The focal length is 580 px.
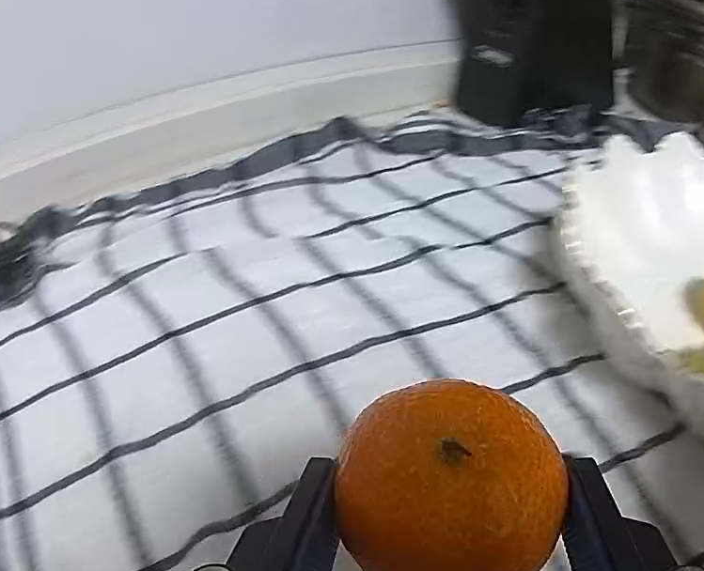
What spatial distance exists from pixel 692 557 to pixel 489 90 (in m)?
0.441

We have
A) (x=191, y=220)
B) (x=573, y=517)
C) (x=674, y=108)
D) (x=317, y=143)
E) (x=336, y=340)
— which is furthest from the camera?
(x=674, y=108)

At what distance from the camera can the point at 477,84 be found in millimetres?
524

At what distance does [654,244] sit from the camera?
1.138 feet

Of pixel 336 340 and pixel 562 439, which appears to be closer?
pixel 562 439

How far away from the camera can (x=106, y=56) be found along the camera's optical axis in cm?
41.3

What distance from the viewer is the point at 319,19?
1.594 ft

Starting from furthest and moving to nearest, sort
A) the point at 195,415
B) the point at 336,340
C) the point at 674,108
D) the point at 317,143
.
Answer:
the point at 674,108 → the point at 317,143 → the point at 336,340 → the point at 195,415

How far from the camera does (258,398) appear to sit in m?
0.276

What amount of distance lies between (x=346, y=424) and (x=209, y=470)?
67mm

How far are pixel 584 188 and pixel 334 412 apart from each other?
7.56 inches

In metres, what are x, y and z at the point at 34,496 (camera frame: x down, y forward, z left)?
(0.094, 0.231, 0.154)

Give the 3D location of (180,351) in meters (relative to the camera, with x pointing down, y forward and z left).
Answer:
(0.034, 0.303, 0.093)

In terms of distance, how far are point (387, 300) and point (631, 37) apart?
499mm

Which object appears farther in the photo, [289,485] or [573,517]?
[289,485]

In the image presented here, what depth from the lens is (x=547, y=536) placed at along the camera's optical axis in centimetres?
9.5

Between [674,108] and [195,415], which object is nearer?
[195,415]

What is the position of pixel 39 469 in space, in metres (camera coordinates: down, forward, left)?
(0.084, 0.243, 0.156)

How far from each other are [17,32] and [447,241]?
36.7cm

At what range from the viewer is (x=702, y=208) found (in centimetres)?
35.4

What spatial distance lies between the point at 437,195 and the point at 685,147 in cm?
18.8

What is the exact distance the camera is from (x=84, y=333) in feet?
1.038

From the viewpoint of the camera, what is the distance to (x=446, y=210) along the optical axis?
0.404 m
